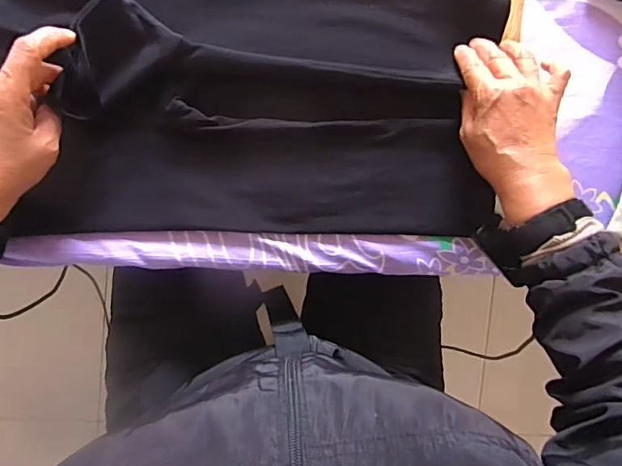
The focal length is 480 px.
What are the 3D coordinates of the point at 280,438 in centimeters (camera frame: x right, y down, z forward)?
(-1.7, 11.1, 25.3)

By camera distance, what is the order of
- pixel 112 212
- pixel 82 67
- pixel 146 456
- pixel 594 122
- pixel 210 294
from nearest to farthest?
pixel 146 456, pixel 82 67, pixel 112 212, pixel 594 122, pixel 210 294

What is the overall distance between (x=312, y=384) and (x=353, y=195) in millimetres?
239

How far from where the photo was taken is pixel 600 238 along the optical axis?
39.3 centimetres

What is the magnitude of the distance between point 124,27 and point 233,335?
1.222 ft

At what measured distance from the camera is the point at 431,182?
48.2 centimetres

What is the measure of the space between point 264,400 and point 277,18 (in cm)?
34.6

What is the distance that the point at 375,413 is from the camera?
266mm

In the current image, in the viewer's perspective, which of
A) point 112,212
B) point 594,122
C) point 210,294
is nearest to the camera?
point 112,212

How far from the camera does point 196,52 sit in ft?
1.388

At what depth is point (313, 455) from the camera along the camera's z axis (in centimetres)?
24.8

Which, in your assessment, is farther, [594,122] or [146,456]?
[594,122]

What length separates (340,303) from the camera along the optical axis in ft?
2.094

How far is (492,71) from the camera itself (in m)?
0.452

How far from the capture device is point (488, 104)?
43.3 cm

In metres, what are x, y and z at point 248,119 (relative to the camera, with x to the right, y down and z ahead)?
(-0.060, -0.108, 0.452)

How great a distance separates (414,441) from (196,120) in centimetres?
32.6

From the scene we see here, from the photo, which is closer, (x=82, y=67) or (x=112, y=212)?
(x=82, y=67)

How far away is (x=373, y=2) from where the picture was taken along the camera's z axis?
474 millimetres

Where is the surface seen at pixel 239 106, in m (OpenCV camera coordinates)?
(-0.071, -0.123, 0.462)

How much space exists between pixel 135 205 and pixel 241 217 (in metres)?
0.101

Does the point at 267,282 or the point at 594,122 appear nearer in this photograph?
the point at 594,122
